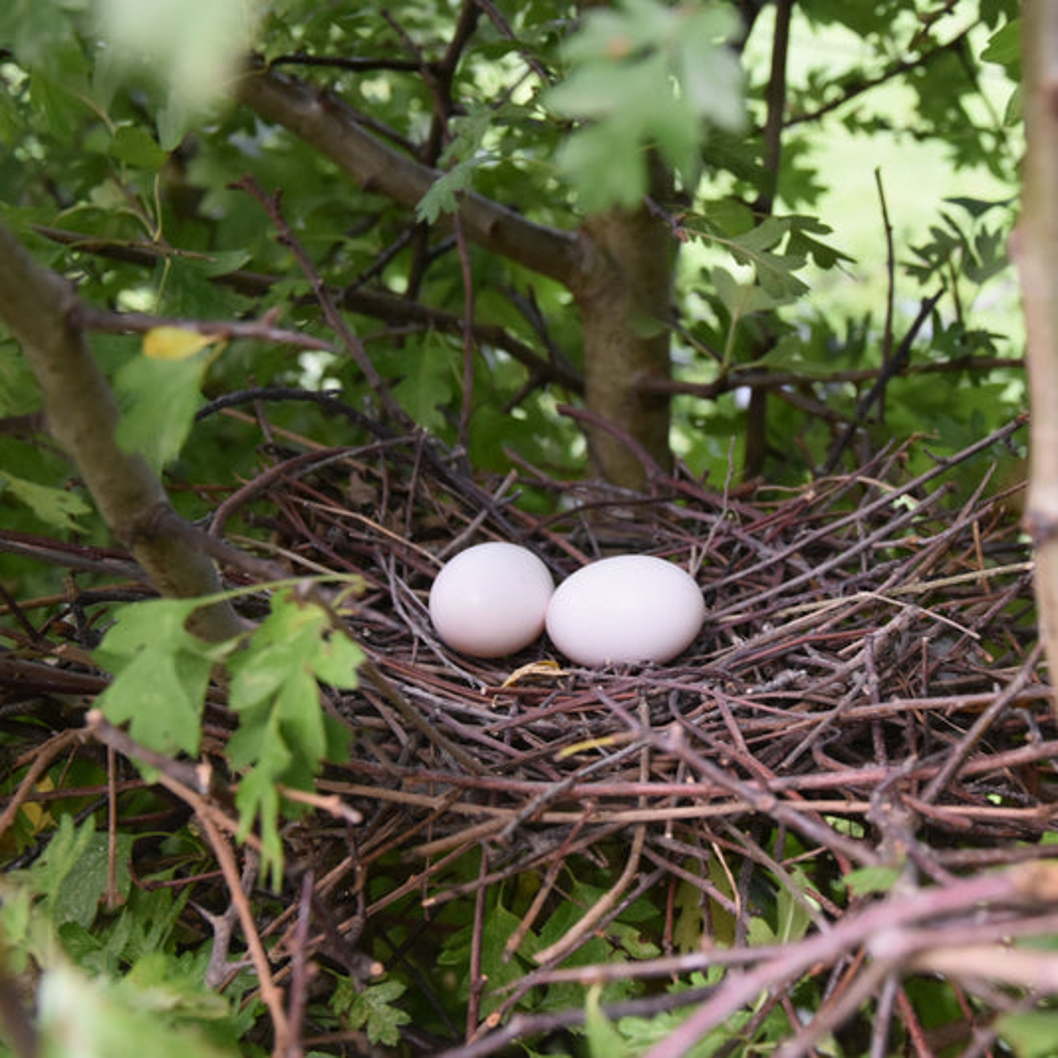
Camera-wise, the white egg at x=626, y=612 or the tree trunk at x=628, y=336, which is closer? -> the white egg
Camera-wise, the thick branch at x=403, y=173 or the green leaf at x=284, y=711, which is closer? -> the green leaf
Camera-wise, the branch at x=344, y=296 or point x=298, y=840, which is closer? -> point x=298, y=840
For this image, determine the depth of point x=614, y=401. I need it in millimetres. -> 540 millimetres
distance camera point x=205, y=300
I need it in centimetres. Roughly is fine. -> 46 centimetres
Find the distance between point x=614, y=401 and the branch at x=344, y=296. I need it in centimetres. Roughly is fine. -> 9 centimetres
